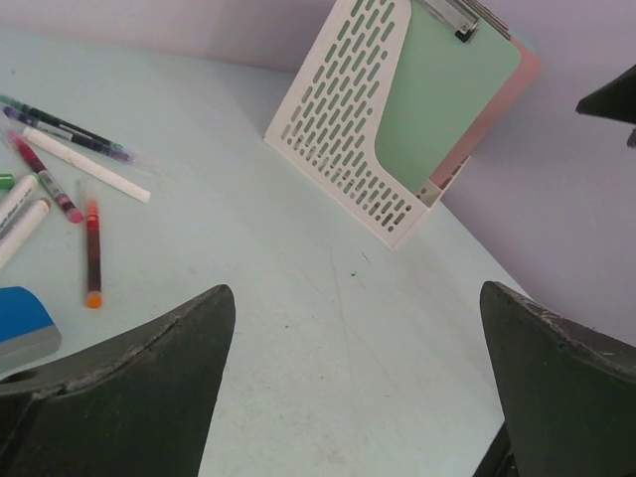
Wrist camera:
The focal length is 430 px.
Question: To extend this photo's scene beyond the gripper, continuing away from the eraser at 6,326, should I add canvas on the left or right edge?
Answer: right

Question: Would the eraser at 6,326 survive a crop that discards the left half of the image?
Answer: no

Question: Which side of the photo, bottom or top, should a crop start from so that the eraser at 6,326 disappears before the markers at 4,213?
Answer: bottom

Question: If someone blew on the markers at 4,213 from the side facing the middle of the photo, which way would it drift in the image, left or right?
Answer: left

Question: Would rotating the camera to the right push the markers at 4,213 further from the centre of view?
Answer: yes

